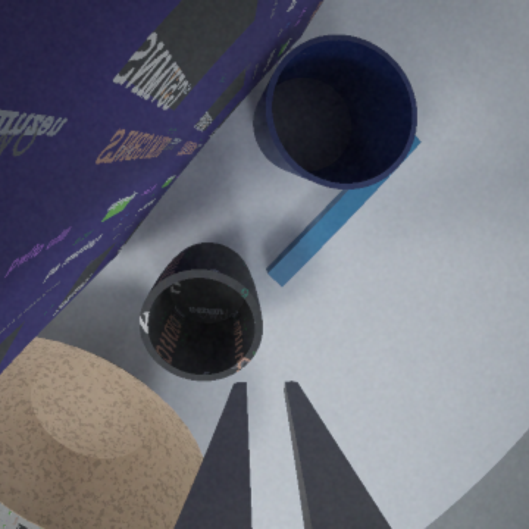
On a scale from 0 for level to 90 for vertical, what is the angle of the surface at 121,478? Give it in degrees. 51 degrees
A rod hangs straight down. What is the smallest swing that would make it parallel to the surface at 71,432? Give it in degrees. 90 degrees
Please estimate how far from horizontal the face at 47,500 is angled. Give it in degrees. 53 degrees
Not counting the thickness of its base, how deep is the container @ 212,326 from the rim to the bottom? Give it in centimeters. 6.1 centimeters
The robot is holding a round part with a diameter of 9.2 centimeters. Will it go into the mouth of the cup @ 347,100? no
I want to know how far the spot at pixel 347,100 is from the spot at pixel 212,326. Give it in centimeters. 16.5 centimeters
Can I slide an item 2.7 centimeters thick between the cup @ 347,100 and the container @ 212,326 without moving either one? yes
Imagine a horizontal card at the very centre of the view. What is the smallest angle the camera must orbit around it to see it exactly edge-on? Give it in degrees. 73 degrees
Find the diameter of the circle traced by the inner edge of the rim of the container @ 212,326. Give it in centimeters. 5.4 centimeters
